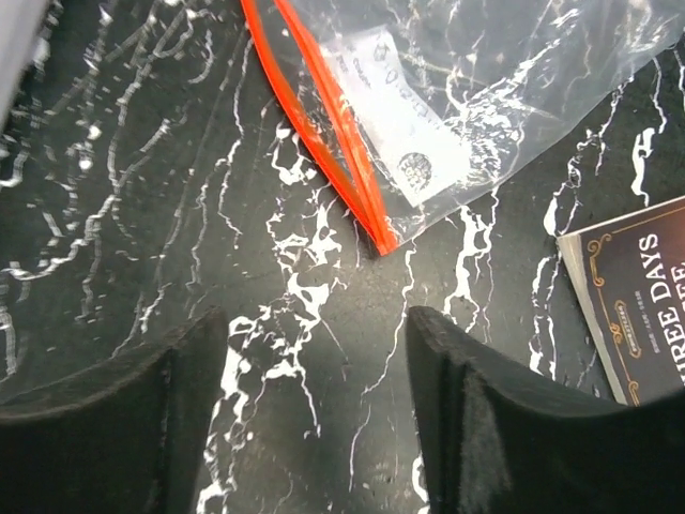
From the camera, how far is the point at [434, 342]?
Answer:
11.2 cm
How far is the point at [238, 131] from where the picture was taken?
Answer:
31.2 cm
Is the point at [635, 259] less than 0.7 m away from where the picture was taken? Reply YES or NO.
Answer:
YES
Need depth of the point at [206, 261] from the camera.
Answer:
29.9 cm
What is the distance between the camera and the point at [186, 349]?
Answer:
10.8 cm
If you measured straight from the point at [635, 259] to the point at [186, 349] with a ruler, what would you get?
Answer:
30.4 cm
